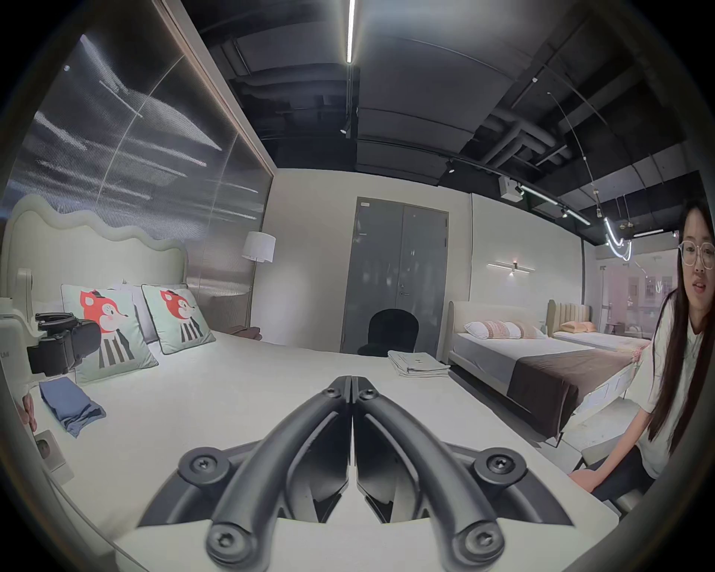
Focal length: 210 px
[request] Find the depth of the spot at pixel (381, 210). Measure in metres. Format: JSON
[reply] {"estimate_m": 2.99}
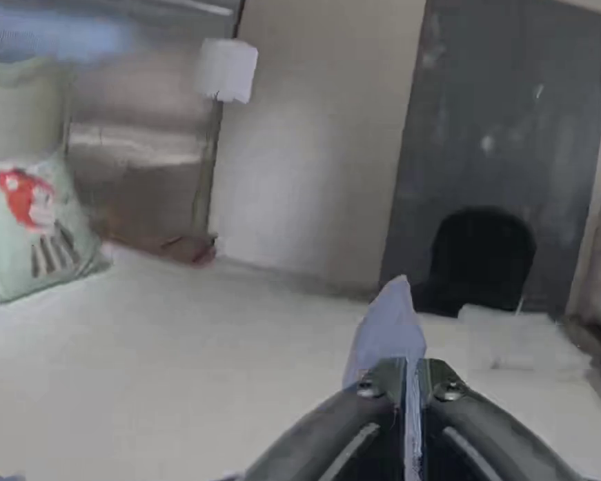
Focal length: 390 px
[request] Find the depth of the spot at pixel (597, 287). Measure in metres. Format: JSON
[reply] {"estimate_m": 2.18}
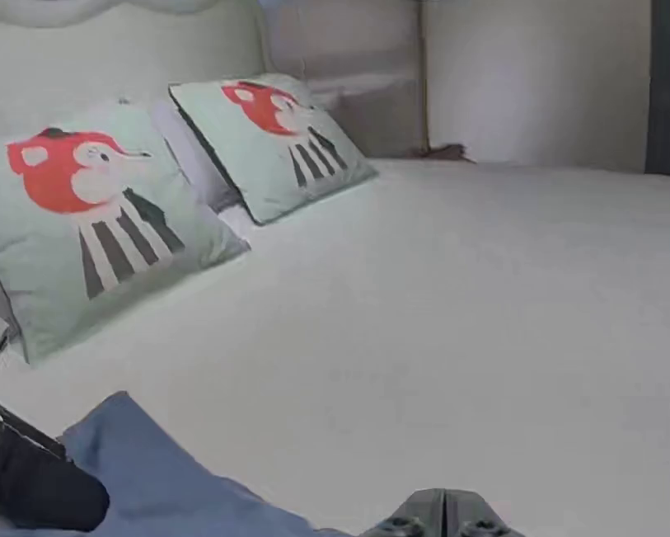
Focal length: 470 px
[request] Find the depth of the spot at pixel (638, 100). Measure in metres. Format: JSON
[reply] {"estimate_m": 2.13}
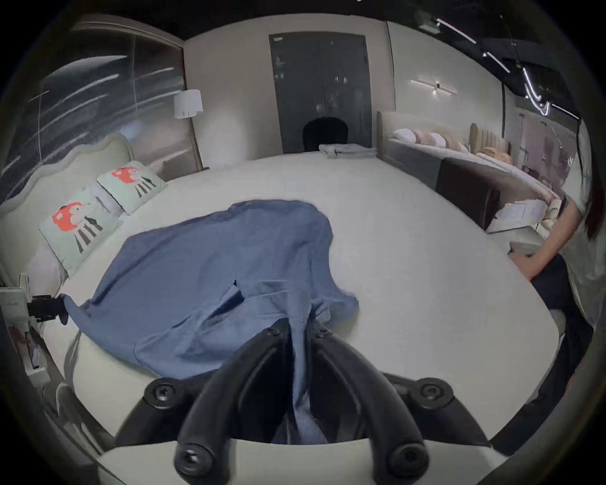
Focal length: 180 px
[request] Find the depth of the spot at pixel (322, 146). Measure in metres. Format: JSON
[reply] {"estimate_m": 1.14}
